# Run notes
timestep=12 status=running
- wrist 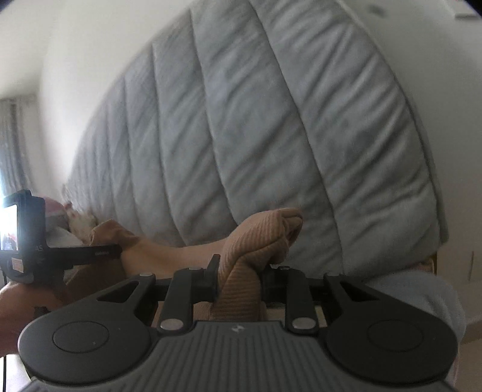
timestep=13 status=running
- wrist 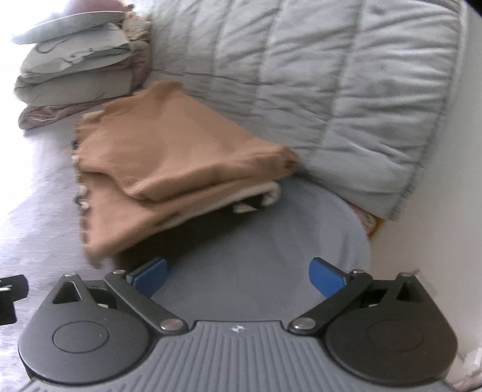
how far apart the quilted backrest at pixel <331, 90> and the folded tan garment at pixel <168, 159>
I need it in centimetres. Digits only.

22.0

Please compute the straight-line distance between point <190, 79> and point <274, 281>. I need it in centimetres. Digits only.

47.9

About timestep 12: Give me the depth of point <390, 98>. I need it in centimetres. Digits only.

17.7

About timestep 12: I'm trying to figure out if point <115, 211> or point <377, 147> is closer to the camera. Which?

point <377, 147>

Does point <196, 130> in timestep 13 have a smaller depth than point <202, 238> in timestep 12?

Yes

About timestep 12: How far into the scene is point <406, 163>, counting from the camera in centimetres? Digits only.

18.0

